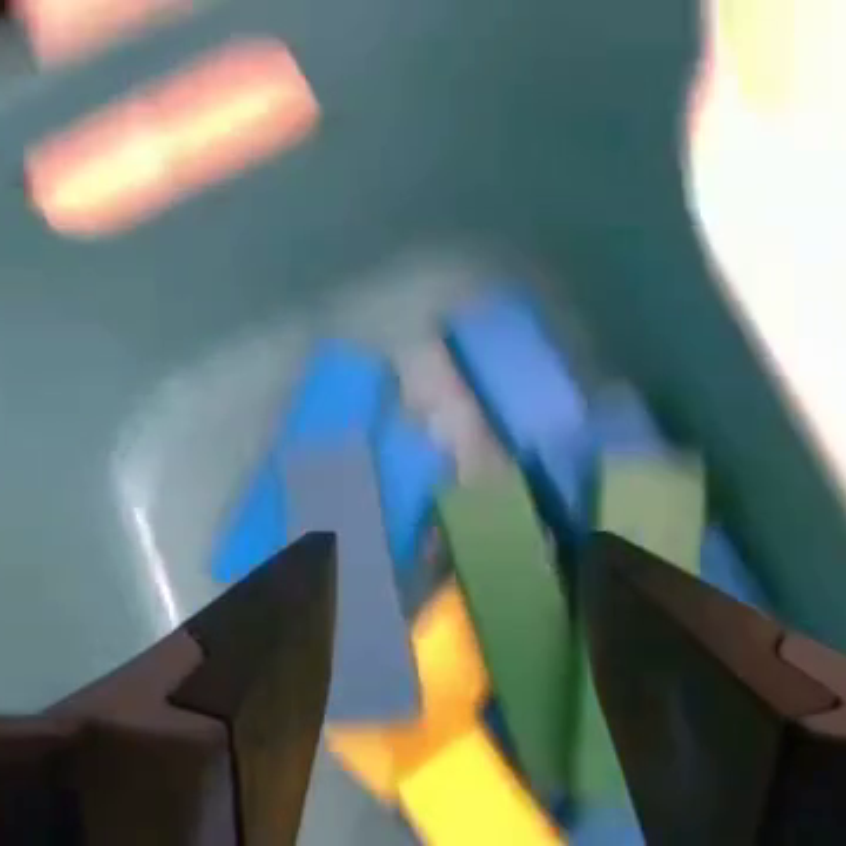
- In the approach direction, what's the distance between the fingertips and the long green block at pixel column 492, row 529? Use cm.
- The long green block at pixel column 492, row 529 is 7.2 centimetres ahead.
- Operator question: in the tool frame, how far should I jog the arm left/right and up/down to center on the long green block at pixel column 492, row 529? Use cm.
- In gripper coordinates, pointing the fingers straight at the long green block at pixel column 492, row 529 calls for a shift of 1.6 centimetres to the right and 3.5 centimetres down.
